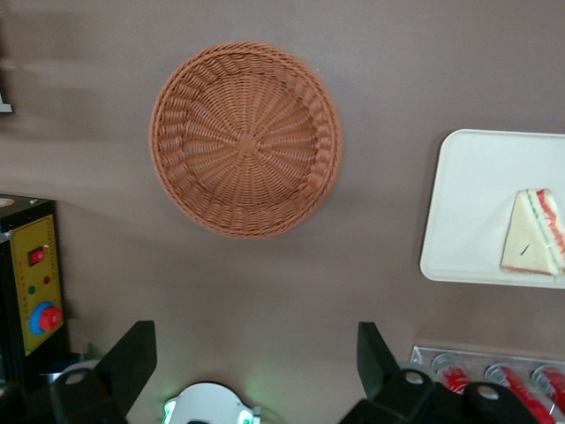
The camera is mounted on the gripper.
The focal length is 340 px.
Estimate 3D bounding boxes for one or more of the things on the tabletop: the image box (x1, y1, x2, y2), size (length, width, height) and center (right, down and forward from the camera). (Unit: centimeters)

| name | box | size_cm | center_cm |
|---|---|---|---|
| brown wicker basket | [150, 42, 343, 238] | [28.3, 28.1, 5.9] | [-5.4, -10.4, 54.3] |

